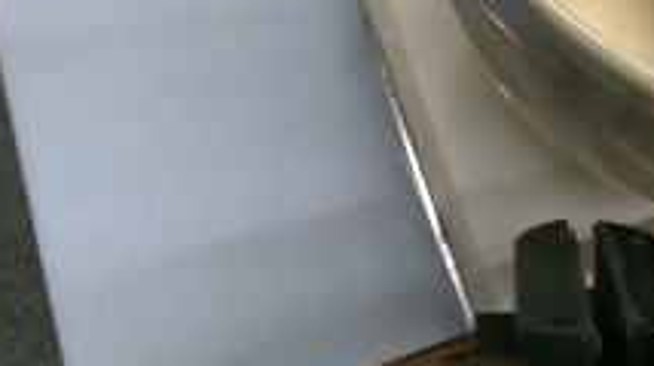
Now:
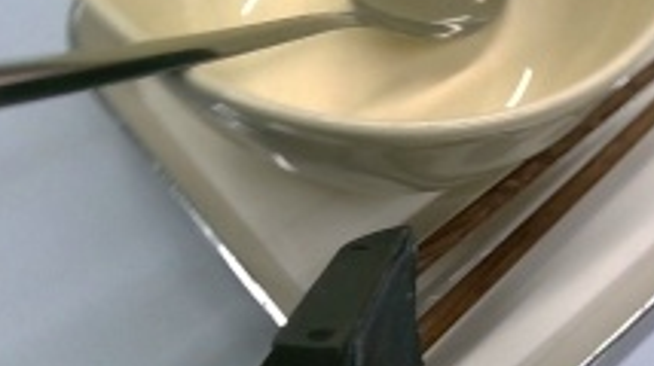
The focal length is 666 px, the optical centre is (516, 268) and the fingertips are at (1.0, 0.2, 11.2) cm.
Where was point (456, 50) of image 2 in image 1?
out of view
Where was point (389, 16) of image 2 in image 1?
out of view
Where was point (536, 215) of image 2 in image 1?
out of view
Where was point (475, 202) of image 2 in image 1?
out of view
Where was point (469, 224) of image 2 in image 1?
out of view
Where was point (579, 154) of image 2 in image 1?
out of view
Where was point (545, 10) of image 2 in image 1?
out of view
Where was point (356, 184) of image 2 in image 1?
[599, 165]
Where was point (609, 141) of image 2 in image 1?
out of view
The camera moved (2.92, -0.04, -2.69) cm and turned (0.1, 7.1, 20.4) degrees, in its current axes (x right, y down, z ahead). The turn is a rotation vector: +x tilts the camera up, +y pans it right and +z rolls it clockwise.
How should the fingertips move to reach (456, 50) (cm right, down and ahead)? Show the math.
Match in image 1: out of view, so can't triangulate
Depth ≈ 17.6 cm
Right of the camera = (x − centre x) × depth / focal length = (456 − 516) × 17.6 / 666 = -1.6 cm
Down from the camera = (y − centre y) × depth / focal length = (50 − 268) × 17.6 / 666 = -5.8 cm
From the fingertips = (right, down, depth) − fingertips = (-1.6, -5.8, 17.6) − (1.0, 0.2, 11.2) = (-2.6, -6.0, 6.4) cm
If I closed now, would that point be between the fingertips? no
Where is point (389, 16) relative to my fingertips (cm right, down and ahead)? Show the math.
Match in image 1: out of view, so can't triangulate
Depth ≈ 17.1 cm
Right of the camera = (x − centre x) × depth / focal length = (389 − 516) × 17.1 / 666 = -3.3 cm
Down from the camera = (y − centre y) × depth / focal length = (16 − 268) × 17.1 / 666 = -6.5 cm
From the fingertips = (right, down, depth) − fingertips = (-3.3, -6.5, 17.1) − (1.0, 0.2, 11.2) = (-4.3, -6.7, 5.9) cm
If I closed now, would that point be between the fingertips? no
